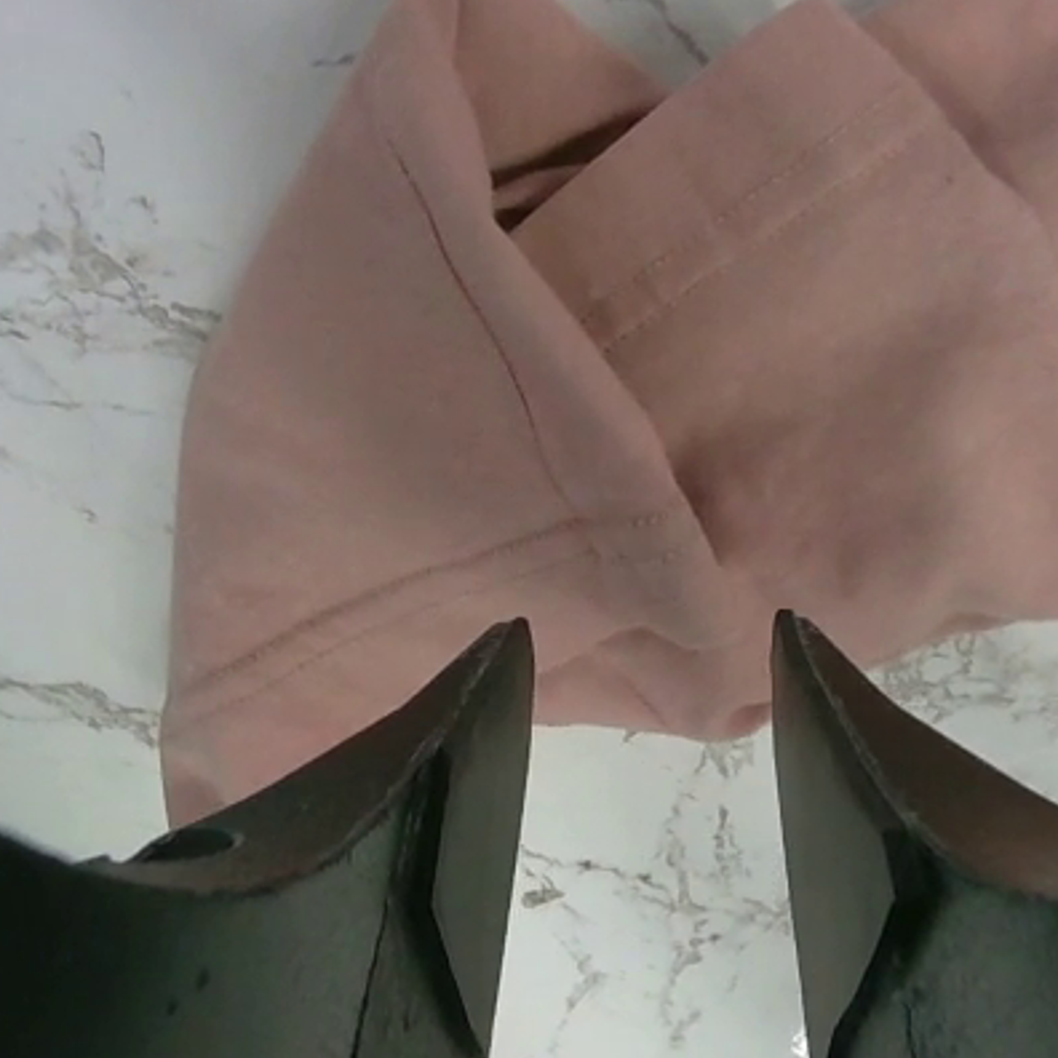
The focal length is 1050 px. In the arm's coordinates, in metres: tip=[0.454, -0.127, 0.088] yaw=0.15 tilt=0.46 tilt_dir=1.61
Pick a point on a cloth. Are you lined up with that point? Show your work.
Cloth: pixel (1056, 287)
Spot straight below the gripper: (640, 553)
Error right in the image ≈ 0.065 m
Error up in the image ≈ 0.043 m
Image right, in the arm's axes = (cos(yaw), sin(yaw)) = (cos(0.15), sin(0.15)) = (0.989, 0.149)
Image up, in the arm's axes = (-sin(yaw), cos(yaw)) = (-0.149, 0.989)
Move = error right * image right + error up * image up = 0.065 * (0.989, 0.149) + 0.043 * (-0.149, 0.989) = (0.058, 0.052) m
Goal = tip + move = (0.454, -0.127) + (0.058, 0.052) = (0.512, -0.075) m
Distance to move = sqrt(0.058^2 + 0.052^2) = 0.078 m
Lined up (within 0.02 m)? 0.078 >= 0.02, so no
